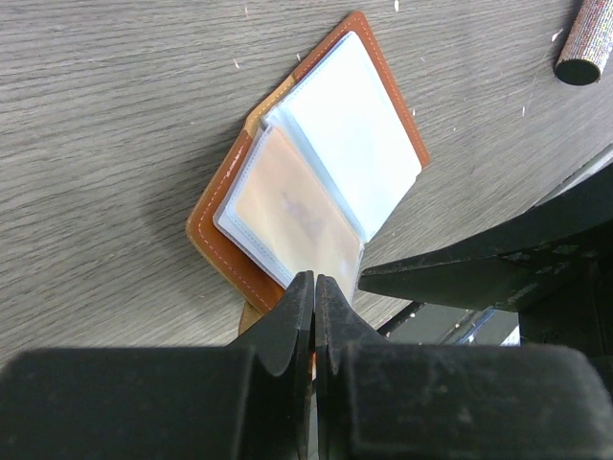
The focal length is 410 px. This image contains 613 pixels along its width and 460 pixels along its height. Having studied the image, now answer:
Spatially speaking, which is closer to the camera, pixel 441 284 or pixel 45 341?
pixel 45 341

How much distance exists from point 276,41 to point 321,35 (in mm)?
28

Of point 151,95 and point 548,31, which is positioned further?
point 548,31

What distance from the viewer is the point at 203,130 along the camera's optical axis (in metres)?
0.174

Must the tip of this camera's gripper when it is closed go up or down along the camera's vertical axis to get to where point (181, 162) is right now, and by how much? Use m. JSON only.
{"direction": "up", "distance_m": 0.046}

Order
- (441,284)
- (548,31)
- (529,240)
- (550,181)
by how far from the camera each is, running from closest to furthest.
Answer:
1. (529,240)
2. (441,284)
3. (548,31)
4. (550,181)

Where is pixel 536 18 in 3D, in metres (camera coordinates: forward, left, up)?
(0.344, -0.197, 0.181)

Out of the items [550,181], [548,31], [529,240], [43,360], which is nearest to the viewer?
[43,360]

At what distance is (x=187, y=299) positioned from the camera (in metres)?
0.182

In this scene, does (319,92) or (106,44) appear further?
(319,92)

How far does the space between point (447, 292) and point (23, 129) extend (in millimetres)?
169

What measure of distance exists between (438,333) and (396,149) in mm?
159

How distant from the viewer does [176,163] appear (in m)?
0.169

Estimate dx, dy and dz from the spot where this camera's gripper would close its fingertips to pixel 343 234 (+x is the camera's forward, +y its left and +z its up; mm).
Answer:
(65, -17, 17)

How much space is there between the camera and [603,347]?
0.137m

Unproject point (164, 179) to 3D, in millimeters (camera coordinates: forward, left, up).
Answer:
(167, 57, 20)

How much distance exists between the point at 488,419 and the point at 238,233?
128 mm

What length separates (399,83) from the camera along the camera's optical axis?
247 millimetres

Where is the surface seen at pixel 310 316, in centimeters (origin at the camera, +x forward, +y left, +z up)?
(10.1, -0.1, -2.1)

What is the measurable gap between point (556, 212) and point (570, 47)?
31.8 centimetres

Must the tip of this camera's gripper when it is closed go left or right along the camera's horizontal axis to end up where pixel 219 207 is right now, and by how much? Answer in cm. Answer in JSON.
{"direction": "left", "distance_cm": 3.3}

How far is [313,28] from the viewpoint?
0.200 meters

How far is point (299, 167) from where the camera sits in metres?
0.191

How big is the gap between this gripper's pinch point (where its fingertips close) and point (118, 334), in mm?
81

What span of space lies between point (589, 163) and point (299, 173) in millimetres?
458

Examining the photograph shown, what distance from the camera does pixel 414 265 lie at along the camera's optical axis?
168mm

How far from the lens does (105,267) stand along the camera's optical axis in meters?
0.158
